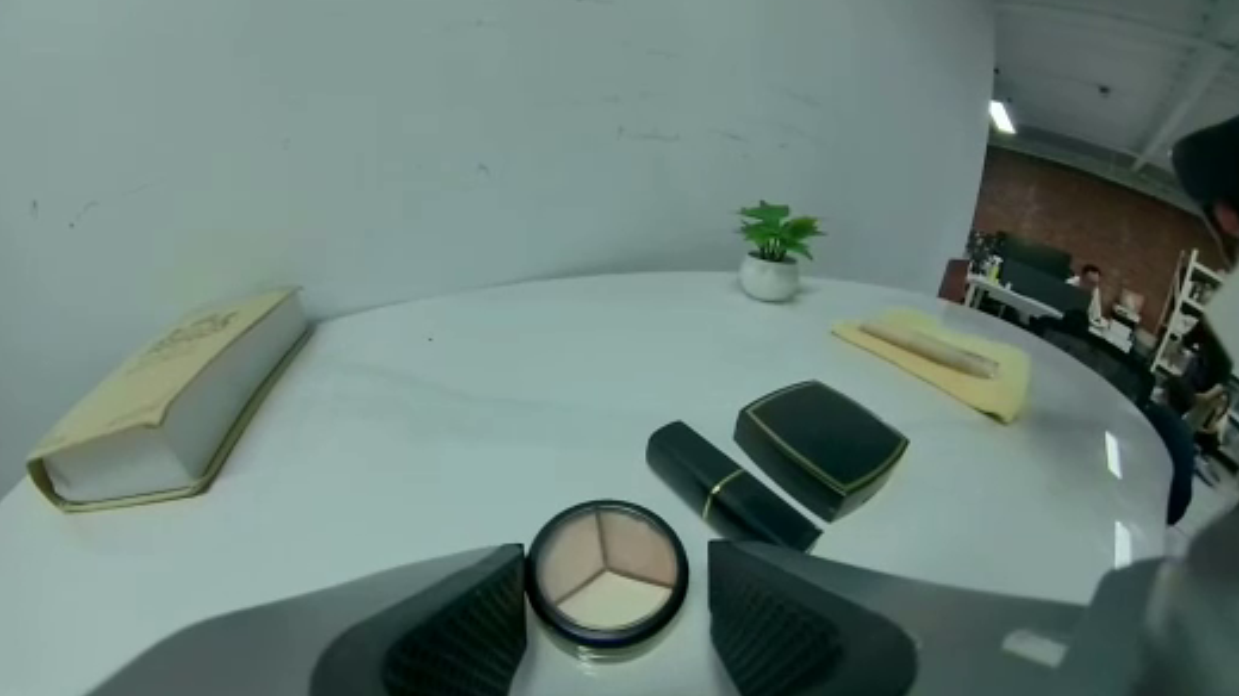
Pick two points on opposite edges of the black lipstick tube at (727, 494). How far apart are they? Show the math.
Physical span ≈ 2.4 cm
Edges: (707, 521), (746, 470)
Apparent span = √((746 - 707)² + (521 - 470)²) = 64 px
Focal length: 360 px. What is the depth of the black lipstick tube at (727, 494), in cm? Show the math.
Distance = focal length · physical span / apparent span = 360 · 2.4 / 64 = 13.5 cm
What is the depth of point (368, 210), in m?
0.281
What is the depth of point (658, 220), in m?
0.444
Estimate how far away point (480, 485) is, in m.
0.145
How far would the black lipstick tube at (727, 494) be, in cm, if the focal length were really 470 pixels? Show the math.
Distance = focal length · physical span / apparent span = 470 · 2.4 / 64 = 17.6 cm
